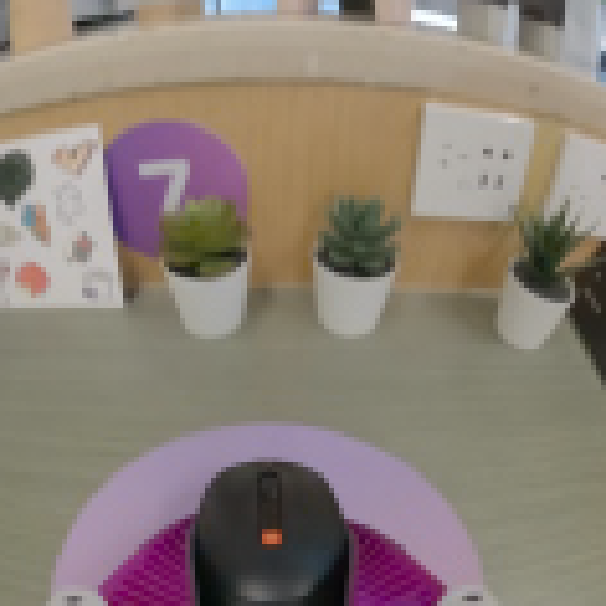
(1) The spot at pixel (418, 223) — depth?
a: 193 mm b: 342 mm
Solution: b
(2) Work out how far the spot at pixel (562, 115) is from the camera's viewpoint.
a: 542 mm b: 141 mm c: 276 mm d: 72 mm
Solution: c
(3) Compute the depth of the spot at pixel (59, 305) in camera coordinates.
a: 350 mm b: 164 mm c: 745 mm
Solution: a
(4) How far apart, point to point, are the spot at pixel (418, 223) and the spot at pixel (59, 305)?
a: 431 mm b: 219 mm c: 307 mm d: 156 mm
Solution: c
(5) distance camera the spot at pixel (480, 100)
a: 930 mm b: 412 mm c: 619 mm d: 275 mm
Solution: d
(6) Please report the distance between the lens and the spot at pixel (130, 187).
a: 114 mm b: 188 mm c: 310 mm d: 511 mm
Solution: c
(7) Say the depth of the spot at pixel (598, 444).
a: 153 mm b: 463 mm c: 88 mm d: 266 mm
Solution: d
